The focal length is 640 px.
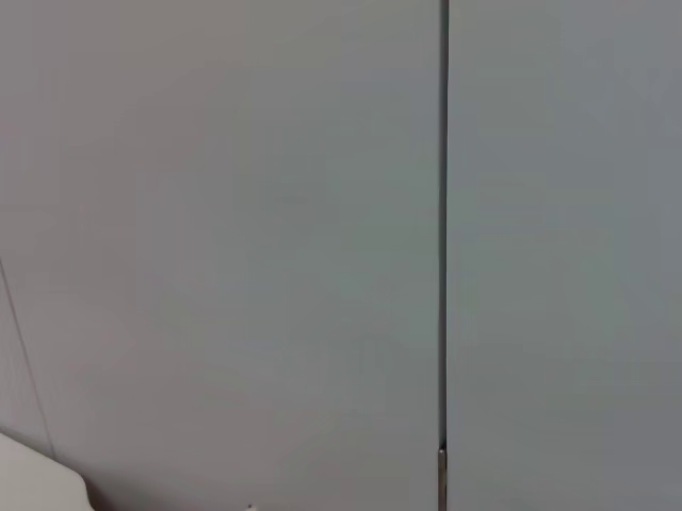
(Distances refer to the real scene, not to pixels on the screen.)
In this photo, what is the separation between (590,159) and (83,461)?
1.652ft

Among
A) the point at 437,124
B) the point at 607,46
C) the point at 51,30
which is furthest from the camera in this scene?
the point at 51,30

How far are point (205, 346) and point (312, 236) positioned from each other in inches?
5.15

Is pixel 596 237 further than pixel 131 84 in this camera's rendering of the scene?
No

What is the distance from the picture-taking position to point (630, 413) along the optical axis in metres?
0.292

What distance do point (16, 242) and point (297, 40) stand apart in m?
0.316

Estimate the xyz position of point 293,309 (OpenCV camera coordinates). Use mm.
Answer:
(-31, 30, 371)

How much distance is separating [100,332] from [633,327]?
0.371 metres

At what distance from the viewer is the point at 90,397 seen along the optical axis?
0.528 m

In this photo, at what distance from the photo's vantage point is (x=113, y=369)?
49.5 cm

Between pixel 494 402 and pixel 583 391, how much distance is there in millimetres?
44

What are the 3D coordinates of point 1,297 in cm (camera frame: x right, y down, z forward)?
(-28.9, 3.4, 54.3)

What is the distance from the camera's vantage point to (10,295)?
0.536m

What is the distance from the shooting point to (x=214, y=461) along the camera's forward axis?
466 mm

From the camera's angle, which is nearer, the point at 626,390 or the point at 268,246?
the point at 626,390

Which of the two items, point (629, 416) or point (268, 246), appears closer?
point (629, 416)

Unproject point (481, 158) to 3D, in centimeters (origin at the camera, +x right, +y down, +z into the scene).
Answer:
(5.8, -4.4, 28.4)

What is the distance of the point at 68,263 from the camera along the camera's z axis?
1.560ft

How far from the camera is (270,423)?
418 mm

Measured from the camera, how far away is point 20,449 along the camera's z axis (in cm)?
60.6

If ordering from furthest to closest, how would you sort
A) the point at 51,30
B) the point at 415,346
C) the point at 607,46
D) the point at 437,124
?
the point at 51,30
the point at 415,346
the point at 437,124
the point at 607,46

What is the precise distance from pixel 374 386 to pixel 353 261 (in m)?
0.075

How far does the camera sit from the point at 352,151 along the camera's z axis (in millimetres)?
313
